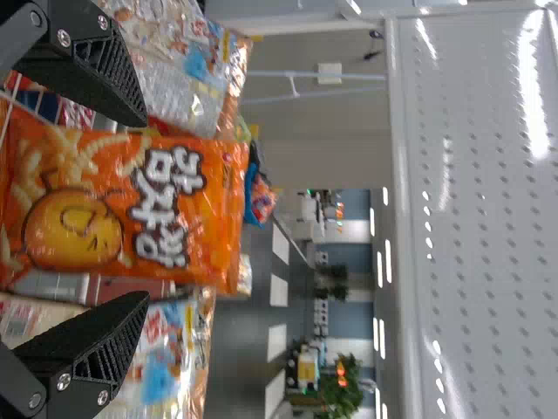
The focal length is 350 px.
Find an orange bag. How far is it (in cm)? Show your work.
Location: (98, 202)
Edges: (113, 275), (126, 134)
Span in pixels = sqrt((126 - 113)^2 + (275 - 134)^2) = 142 px
Actual span ≈ 13.2 cm
Distance = focal length * actual span / span in pixels = 350 * 13.2 / 142 = 32.5 cm
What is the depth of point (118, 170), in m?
0.313
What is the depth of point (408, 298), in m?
0.322
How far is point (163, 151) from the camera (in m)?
0.331
